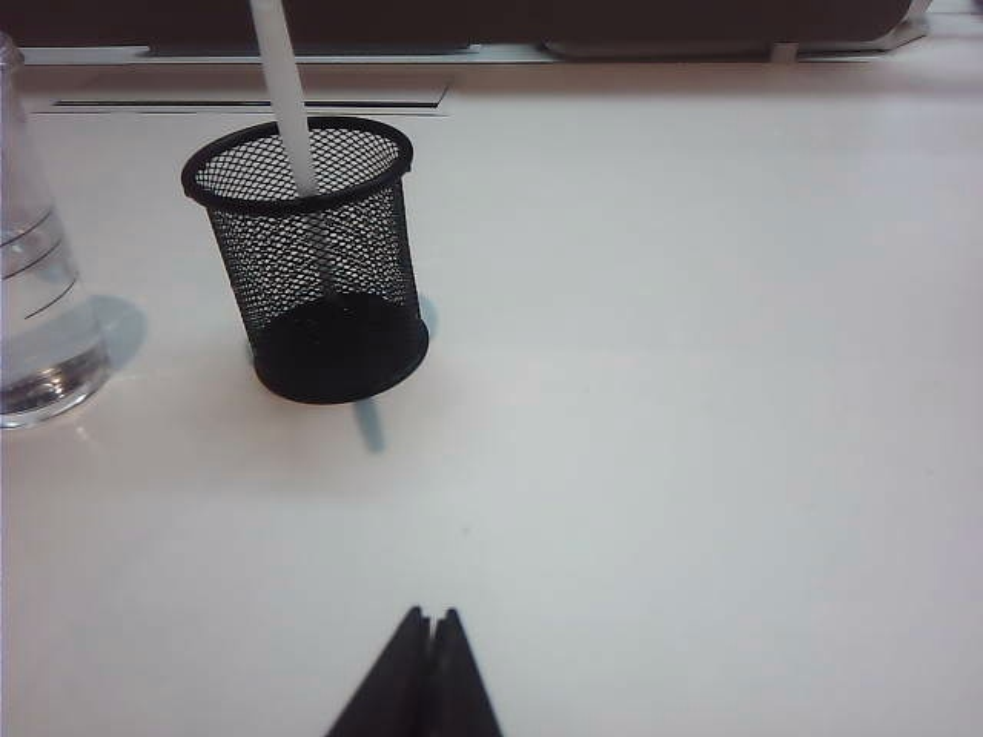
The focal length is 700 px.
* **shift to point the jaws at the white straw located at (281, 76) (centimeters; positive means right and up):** [-7, 4]
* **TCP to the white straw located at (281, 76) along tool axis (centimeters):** 21
